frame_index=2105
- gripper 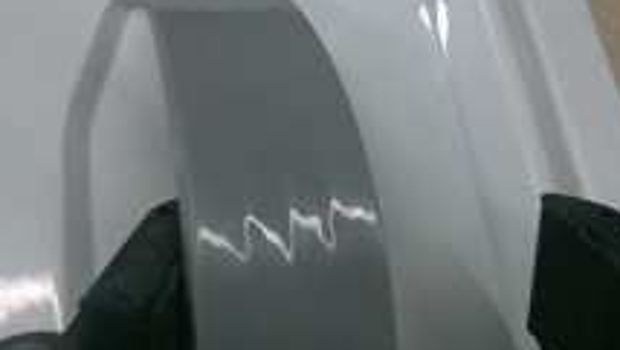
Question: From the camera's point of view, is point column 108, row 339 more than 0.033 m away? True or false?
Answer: True.

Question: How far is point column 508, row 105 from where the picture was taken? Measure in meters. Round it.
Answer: About 0.17 m.

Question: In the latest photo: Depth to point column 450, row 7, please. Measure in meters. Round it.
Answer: The camera is 0.19 m from point column 450, row 7.

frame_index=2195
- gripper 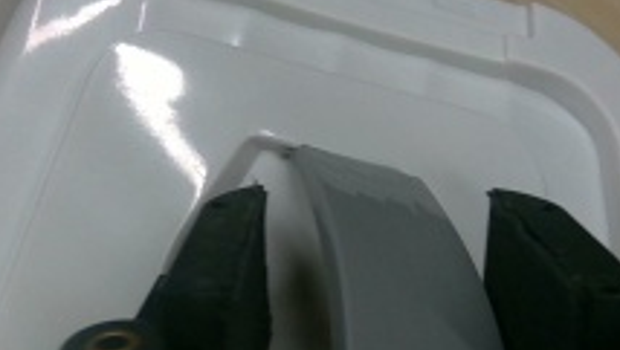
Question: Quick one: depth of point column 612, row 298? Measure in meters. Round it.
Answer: Approximately 0.07 m.

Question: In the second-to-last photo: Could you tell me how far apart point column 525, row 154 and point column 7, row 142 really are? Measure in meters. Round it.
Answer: Roughly 0.13 m in a straight line.

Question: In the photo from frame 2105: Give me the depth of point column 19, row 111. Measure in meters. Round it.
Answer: Roughly 0.16 m.

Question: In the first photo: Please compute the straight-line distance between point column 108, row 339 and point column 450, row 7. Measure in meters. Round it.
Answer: Somewhere around 0.15 m.

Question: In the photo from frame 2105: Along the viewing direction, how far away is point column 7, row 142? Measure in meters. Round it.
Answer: 0.16 m, roughly.

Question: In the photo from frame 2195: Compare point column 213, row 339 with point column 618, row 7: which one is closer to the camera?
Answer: I'd say point column 213, row 339.

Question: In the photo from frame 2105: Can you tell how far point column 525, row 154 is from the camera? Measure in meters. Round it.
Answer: 0.17 m from the camera.

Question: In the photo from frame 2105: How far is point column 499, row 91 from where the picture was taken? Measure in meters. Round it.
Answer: Depth: 0.17 m.

